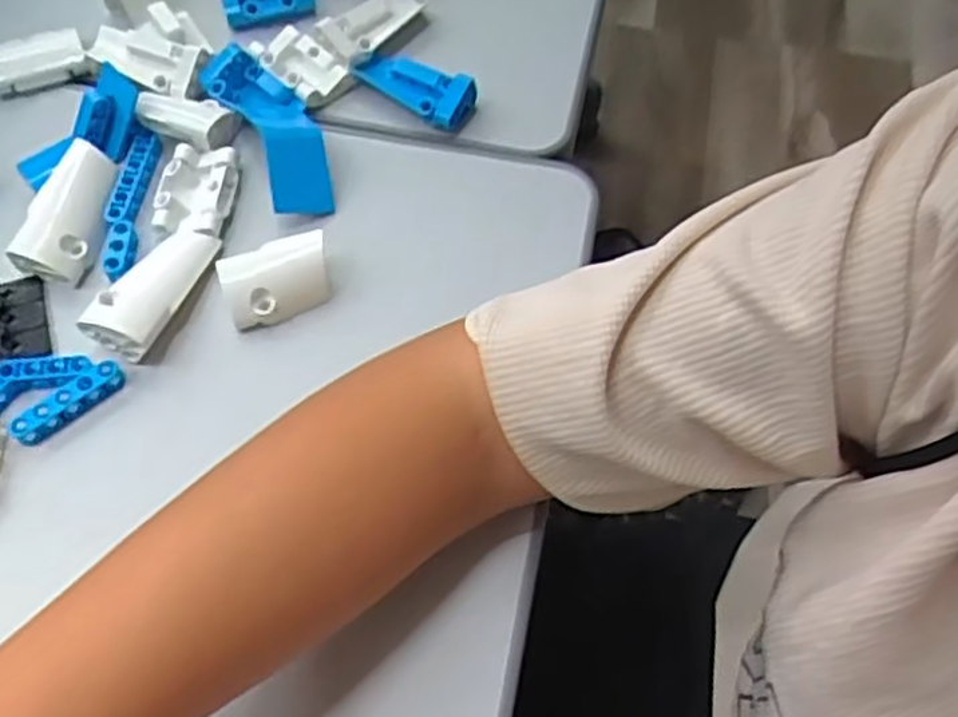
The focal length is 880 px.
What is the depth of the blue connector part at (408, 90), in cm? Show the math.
Endpoints: (355, 69), (475, 109)
True size ≈ 6.8 cm
Size in pixels = √((475 − 355)² + (109 − 69)²) = 126 px
Distance from the camera = focal length × true size ÷ size in pixels = 880 × 6.8 ÷ 126 = 47.5 cm
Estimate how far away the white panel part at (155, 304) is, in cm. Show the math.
Endpoints: (191, 231), (106, 348)
True size ≈ 6.6 cm
Size in pixels = √((191 − 106)² + (348 − 231)²) = 145 px
Distance from the camera = focal length × true size ÷ size in pixels = 880 × 6.6 ÷ 145 = 40.1 cm
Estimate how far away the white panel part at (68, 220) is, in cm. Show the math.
Endpoints: (95, 146), (30, 274)
True size ≈ 6.9 cm
Size in pixels = √((95 − 30)² + (274 − 146)²) = 144 px
Distance from the camera = focal length × true size ÷ size in pixels = 880 × 6.9 ÷ 144 = 42.2 cm
